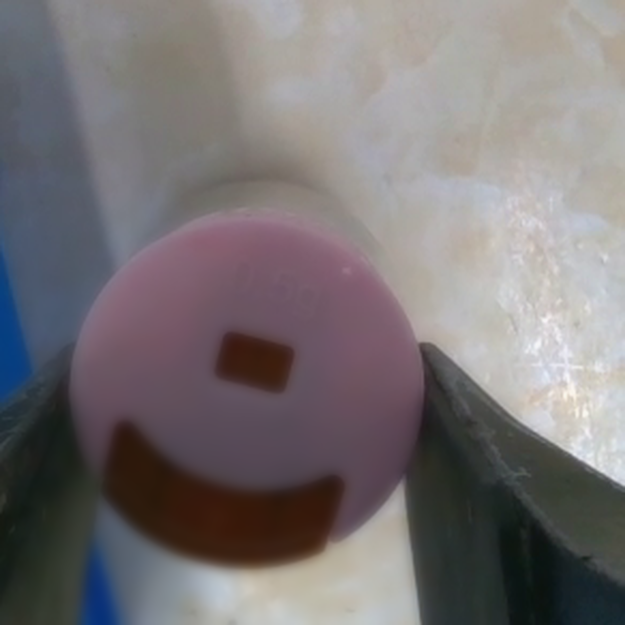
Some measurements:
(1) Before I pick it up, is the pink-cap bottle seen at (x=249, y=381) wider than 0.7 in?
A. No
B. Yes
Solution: B. Yes
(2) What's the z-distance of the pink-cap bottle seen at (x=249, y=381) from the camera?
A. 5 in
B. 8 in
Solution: A. 5 in
